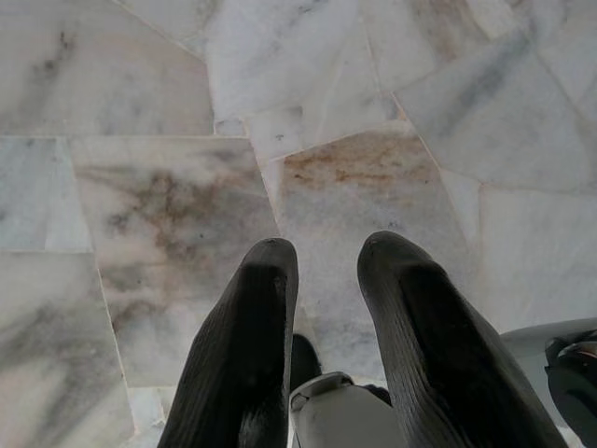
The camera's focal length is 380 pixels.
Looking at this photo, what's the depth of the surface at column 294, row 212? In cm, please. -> about 67.7 centimeters
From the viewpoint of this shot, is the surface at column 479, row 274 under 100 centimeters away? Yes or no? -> yes
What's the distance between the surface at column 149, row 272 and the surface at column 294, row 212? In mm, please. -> about 272 millimeters
